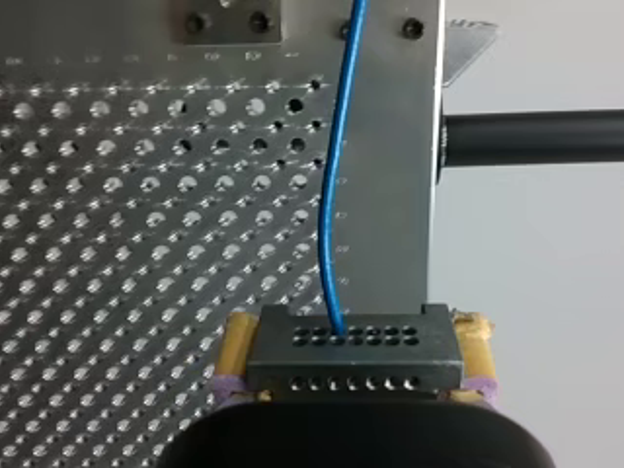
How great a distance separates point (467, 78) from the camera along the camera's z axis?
345mm

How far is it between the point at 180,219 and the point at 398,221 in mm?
121

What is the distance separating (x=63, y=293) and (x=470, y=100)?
0.27 m

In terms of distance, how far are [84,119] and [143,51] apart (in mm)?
48

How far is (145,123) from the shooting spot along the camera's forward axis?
31.3 cm

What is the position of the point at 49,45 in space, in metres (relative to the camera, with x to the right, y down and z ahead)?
(-0.129, -0.093, 0.303)

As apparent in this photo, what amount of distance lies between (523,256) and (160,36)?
0.905 ft

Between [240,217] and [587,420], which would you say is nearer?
[240,217]

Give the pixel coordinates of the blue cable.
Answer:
[330,205]

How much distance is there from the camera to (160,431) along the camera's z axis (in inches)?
15.11

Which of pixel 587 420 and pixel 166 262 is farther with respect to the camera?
pixel 587 420

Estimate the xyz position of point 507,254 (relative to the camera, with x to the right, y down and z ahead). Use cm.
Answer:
(14.0, 1.5, 41.1)

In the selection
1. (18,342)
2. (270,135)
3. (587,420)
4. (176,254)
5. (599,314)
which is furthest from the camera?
(587,420)

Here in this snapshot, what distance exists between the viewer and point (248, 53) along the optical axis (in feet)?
0.97

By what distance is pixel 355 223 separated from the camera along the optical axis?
0.32 m

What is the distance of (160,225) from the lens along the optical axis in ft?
1.09

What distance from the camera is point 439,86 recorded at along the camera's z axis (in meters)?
0.30

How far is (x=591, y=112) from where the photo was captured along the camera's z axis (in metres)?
0.33
